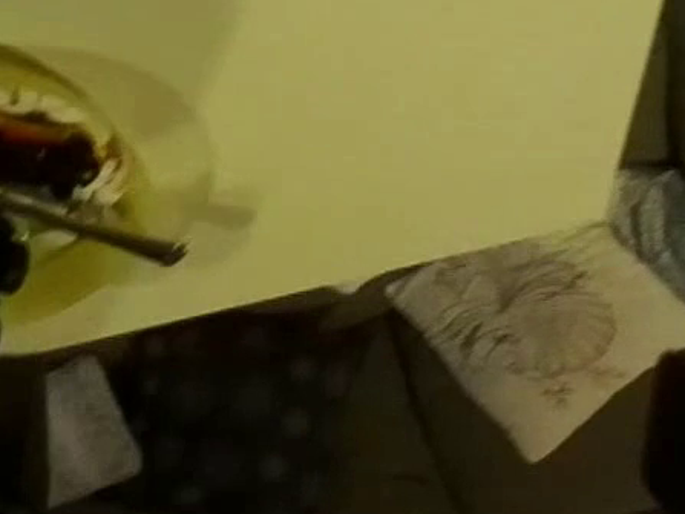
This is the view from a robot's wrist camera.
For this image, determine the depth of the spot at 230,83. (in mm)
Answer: 451 mm
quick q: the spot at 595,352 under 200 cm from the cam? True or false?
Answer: false
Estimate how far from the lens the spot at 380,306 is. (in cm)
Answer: 292.3 cm
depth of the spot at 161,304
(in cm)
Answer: 58.7 cm
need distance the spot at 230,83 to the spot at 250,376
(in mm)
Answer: 2365 mm
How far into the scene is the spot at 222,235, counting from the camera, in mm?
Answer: 544 mm
